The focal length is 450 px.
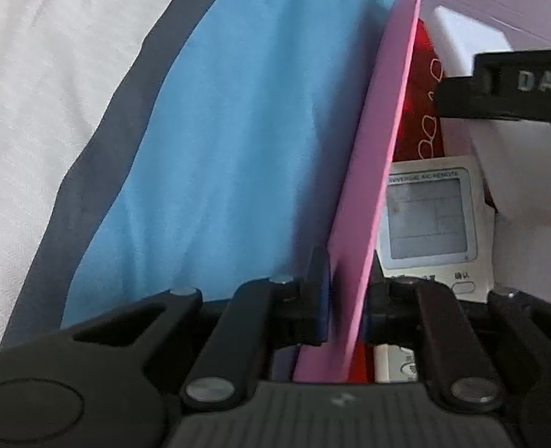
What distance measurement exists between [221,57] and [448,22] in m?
0.135

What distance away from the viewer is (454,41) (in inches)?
8.12

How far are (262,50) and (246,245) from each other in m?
0.125

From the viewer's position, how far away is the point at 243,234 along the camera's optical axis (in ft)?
0.753

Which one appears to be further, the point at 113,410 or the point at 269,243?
the point at 269,243

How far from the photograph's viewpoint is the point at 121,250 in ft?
0.699

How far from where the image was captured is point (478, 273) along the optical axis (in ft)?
0.583

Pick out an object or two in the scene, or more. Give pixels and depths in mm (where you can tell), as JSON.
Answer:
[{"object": "bed cover", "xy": [31, 71], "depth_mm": 235}, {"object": "pink box", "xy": [383, 118]}, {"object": "grey screen", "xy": [427, 216], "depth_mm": 185}]

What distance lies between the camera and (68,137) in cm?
22.8

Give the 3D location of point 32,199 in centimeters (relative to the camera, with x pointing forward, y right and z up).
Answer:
(21.3, -12.8, 0.8)

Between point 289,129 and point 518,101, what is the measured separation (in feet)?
0.475

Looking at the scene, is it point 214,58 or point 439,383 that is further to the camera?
point 214,58

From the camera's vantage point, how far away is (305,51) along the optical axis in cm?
27.2

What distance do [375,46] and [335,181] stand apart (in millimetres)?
108

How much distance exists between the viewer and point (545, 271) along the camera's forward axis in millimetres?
206

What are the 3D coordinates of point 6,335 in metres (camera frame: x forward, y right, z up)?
(0.187, -0.131, -0.058)

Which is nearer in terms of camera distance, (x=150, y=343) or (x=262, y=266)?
(x=150, y=343)

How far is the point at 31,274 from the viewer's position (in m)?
0.200
